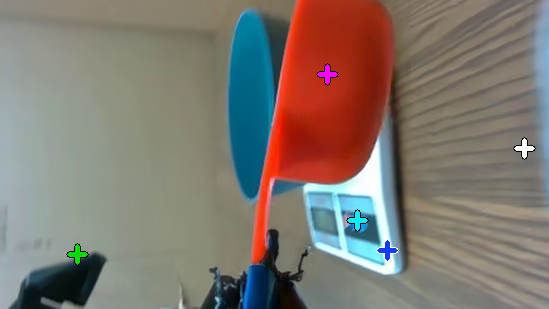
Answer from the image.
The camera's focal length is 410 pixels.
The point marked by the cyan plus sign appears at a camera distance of 34.7 centimetres.
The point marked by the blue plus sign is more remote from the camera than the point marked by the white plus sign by 9.6 centimetres.
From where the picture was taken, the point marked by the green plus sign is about 99.8 centimetres away.
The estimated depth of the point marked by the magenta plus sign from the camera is 10.7 centimetres.
